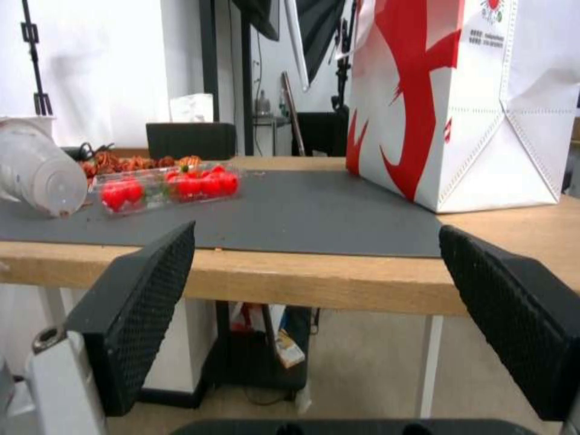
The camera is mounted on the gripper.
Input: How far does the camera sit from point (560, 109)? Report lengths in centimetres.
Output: I'd estimate 39.3 cm.
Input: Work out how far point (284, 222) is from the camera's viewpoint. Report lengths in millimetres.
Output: Point (284, 222) sits about 355 mm away.
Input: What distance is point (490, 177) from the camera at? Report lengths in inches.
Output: Maybe 15.2 in.
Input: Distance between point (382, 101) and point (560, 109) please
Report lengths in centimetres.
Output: Roughly 23.4 cm.
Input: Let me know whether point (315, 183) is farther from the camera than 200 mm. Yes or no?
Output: Yes.
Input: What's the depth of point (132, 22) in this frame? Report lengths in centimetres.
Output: It's about 87.1 cm away.
